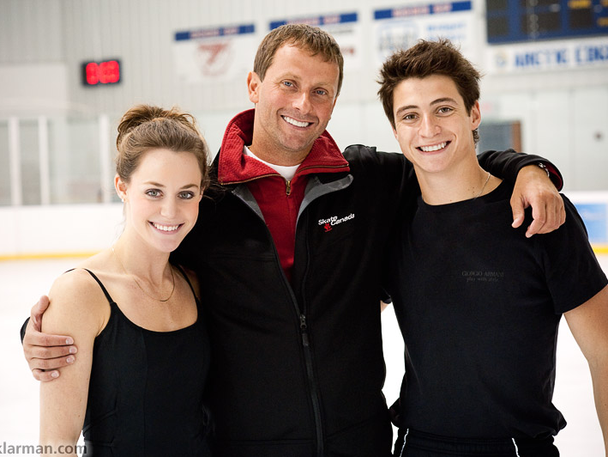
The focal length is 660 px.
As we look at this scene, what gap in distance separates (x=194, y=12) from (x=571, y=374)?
40.8 ft

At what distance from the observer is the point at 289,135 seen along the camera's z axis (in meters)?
2.32

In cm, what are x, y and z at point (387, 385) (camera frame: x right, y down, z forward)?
(60, 112, 477)

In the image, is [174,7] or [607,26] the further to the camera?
[174,7]

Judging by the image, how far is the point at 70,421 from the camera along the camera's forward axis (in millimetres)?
1819

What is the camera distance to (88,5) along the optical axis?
50.7ft

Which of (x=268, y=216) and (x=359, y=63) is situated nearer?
(x=268, y=216)

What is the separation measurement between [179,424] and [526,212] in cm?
122

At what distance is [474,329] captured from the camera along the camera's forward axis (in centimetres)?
203

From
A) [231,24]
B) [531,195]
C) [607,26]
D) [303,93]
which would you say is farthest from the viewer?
[231,24]

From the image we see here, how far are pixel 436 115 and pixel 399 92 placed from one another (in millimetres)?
147

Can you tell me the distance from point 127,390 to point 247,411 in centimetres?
40

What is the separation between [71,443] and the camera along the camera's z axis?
1828mm

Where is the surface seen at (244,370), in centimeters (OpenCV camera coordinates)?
(-19, 45, 208)

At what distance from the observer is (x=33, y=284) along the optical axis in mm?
9535

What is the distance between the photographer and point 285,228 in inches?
86.6

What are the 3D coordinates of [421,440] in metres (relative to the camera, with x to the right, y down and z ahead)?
(0.37, 0.66, 2.08)

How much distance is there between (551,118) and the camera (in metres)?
13.1

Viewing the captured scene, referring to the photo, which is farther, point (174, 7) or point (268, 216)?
point (174, 7)

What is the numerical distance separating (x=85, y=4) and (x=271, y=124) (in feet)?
48.7

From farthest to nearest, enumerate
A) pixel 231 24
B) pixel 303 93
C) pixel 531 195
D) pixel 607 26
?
pixel 231 24 → pixel 607 26 → pixel 303 93 → pixel 531 195

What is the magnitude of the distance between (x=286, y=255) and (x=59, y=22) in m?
15.4

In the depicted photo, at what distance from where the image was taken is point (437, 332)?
207 cm
